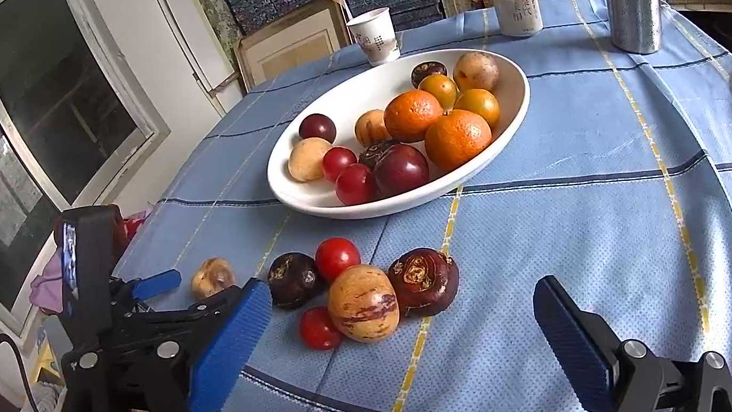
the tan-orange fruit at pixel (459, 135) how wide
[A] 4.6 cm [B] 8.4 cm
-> [A] 4.6 cm
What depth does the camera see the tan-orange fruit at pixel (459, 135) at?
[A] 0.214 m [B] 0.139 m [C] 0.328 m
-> [A] 0.214 m
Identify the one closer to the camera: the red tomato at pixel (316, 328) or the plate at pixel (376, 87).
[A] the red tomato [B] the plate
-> [A] the red tomato
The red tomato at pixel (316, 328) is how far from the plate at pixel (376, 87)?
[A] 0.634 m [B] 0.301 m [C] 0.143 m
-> [B] 0.301 m
